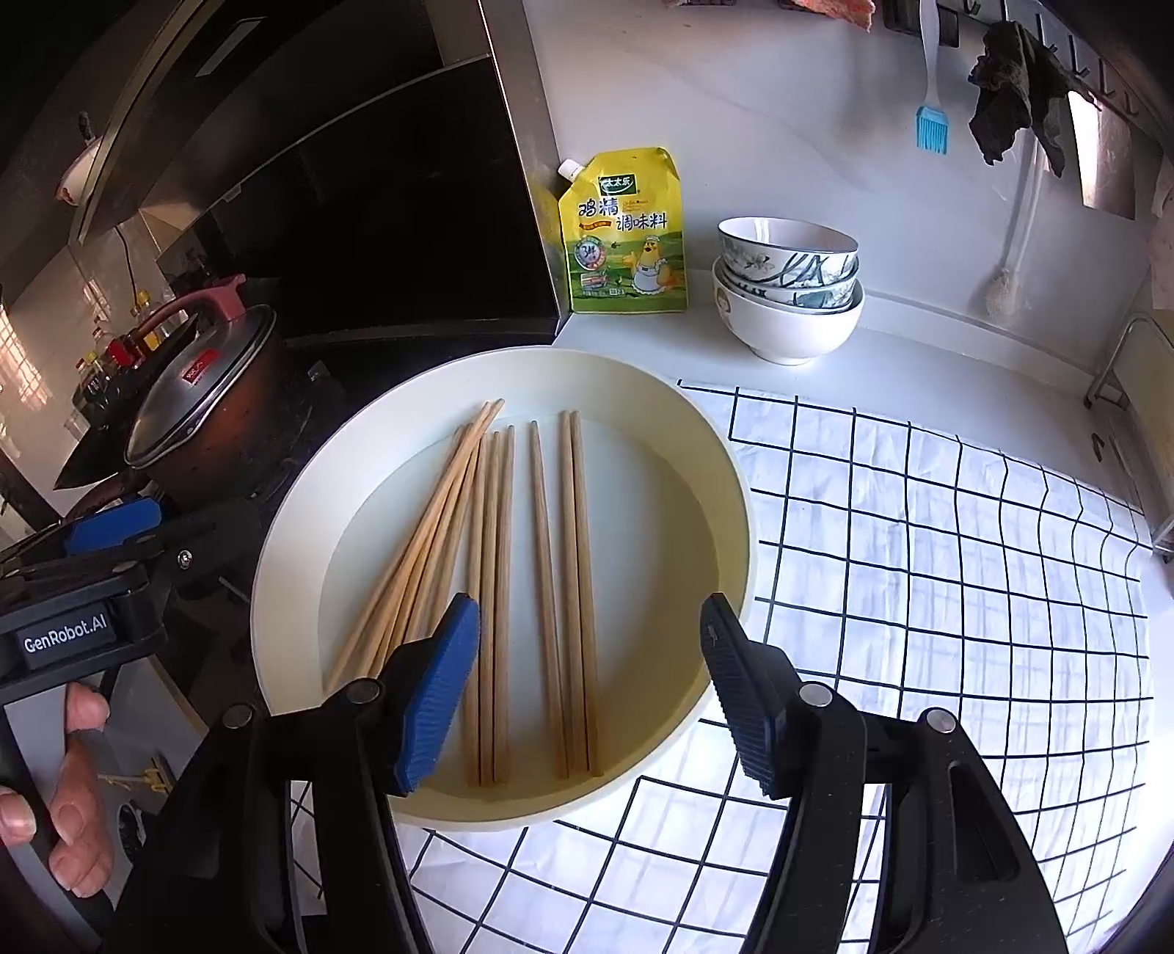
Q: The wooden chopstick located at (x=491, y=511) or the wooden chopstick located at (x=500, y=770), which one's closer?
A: The wooden chopstick located at (x=500, y=770)
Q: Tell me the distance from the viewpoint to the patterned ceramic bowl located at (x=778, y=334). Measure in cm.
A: Approximately 31.7 centimeters
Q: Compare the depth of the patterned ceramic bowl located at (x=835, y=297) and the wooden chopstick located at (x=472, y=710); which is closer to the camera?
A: The wooden chopstick
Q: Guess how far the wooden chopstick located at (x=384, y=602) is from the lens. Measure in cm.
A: Approximately 25.2 centimeters
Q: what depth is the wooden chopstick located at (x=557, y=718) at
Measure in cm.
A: Approximately 20.8 centimeters
